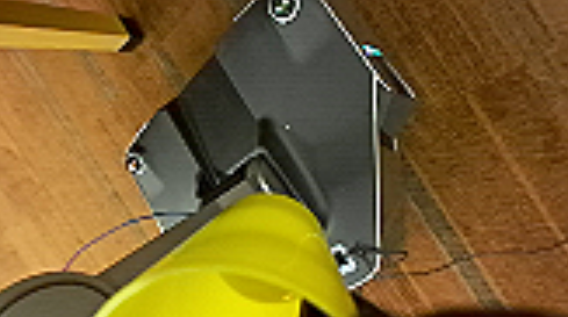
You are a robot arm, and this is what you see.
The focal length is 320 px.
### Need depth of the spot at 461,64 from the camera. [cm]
Depth: 69.8 cm.

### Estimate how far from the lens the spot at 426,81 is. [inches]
That's 28.9 in.

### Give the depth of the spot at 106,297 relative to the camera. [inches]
It's about 11.9 in away.

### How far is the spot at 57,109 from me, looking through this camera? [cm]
It's roughly 131.7 cm from the lens.

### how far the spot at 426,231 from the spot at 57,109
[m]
Somewhere around 1.473 m.

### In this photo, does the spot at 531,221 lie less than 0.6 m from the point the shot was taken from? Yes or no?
No

